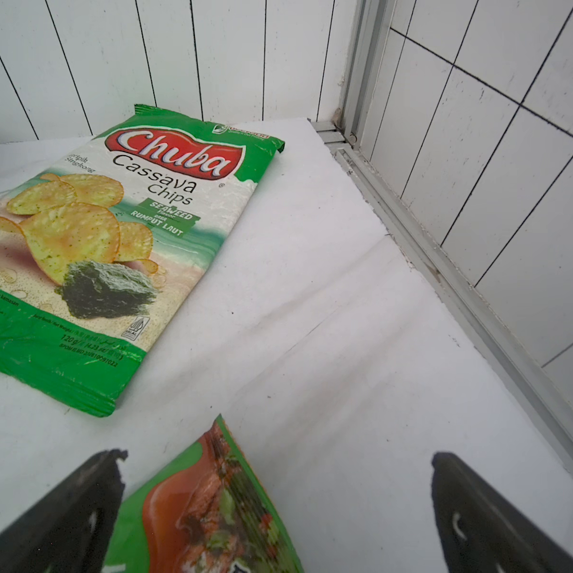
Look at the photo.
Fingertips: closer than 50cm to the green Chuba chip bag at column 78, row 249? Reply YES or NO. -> YES
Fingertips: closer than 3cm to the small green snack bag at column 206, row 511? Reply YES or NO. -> NO
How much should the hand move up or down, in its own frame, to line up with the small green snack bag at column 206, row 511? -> down by 4.5cm
